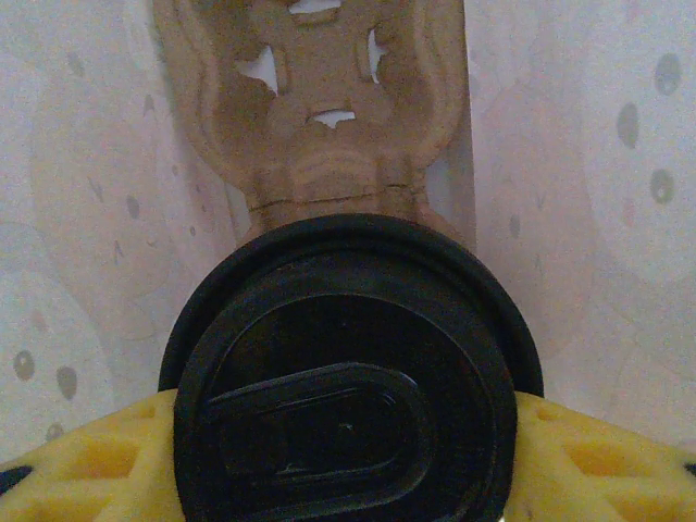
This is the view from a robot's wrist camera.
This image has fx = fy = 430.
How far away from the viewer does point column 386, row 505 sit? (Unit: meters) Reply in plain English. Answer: Seen from the camera, point column 386, row 505 lies at a depth of 0.079 m.
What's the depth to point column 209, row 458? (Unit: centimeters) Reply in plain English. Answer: Point column 209, row 458 sits 7.1 cm from the camera.
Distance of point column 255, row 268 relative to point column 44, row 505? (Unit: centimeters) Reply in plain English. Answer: Straight-line distance, point column 44, row 505 to point column 255, row 268: 5.2 cm.
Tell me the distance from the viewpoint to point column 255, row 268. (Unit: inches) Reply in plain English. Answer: The distance between the lens and point column 255, row 268 is 3.7 in.
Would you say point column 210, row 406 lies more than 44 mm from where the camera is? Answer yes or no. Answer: yes
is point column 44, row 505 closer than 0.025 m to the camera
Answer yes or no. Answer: no
